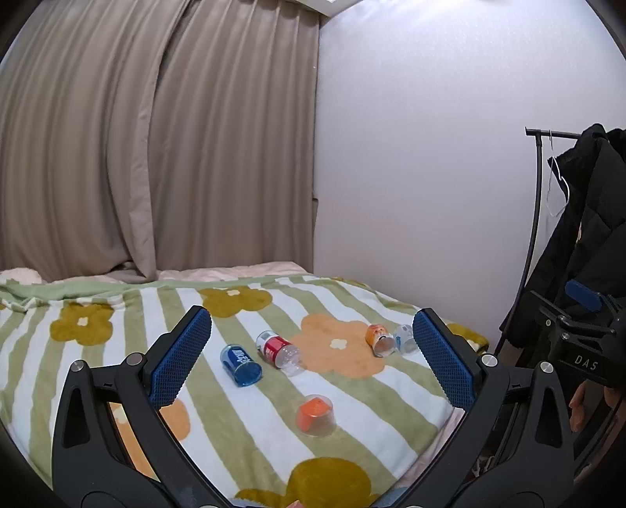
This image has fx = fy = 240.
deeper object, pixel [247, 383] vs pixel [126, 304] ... Pixel [126, 304].
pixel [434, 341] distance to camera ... 8.8 centimetres.
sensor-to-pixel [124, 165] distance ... 72.5 centimetres.
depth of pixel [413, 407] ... 35.1 centimetres.
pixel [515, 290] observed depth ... 56.1 centimetres.
